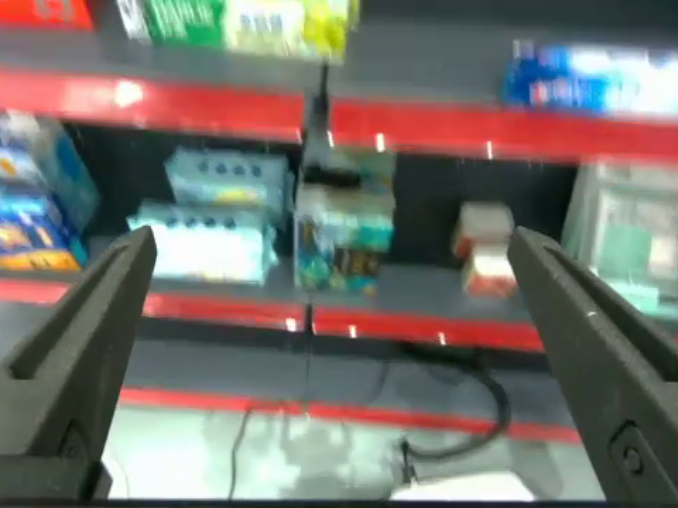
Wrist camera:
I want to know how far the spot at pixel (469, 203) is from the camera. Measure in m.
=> It's roughly 0.828 metres from the lens.
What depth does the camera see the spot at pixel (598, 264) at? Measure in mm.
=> Maybe 773 millimetres.
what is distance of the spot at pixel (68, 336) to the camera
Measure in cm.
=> That's 8.1 centimetres.
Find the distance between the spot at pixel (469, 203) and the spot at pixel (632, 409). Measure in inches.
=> That's roughly 30.5 inches.
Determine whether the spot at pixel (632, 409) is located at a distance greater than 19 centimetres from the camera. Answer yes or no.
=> no
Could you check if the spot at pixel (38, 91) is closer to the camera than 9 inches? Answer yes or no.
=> no
